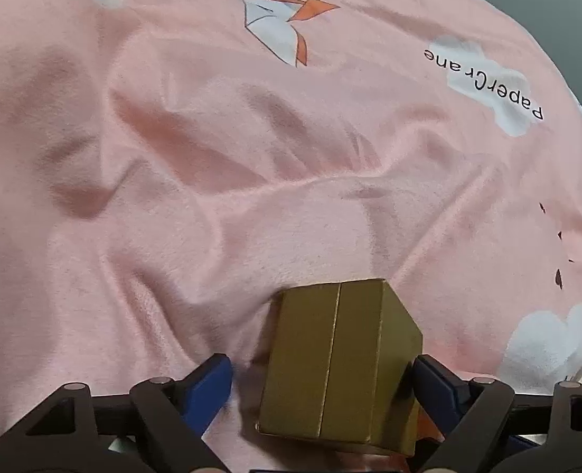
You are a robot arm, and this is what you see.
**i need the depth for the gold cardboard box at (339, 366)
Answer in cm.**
It's 11.6 cm away.

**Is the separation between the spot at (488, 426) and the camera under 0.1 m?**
Yes.

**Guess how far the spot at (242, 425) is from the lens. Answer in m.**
Roughly 0.122 m from the viewpoint.

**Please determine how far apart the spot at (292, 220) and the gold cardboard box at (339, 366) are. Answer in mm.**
Close to 67 mm.

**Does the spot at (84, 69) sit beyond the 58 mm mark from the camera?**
Yes.

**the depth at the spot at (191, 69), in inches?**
It's 7.0 in away.

